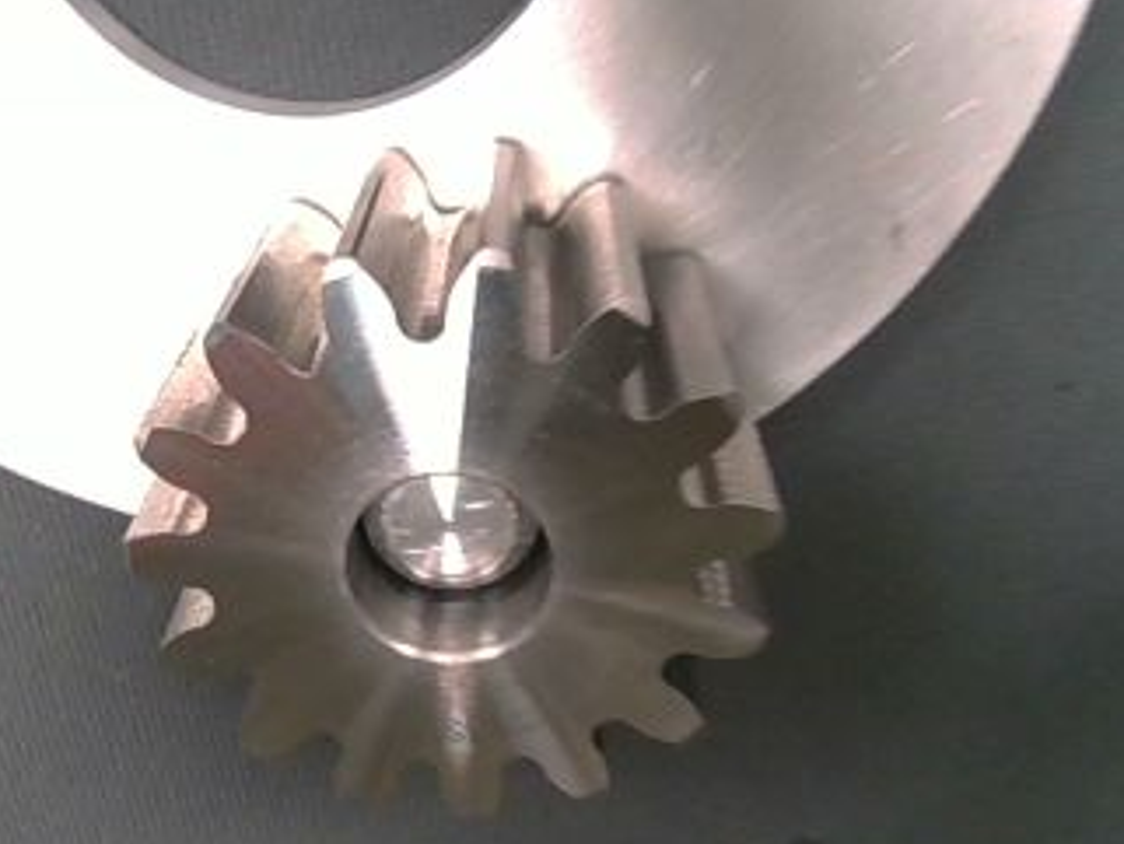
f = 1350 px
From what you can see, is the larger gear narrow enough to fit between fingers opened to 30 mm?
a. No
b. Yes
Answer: a
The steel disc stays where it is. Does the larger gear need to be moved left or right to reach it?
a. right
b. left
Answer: a
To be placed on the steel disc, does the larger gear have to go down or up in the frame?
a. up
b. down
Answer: a
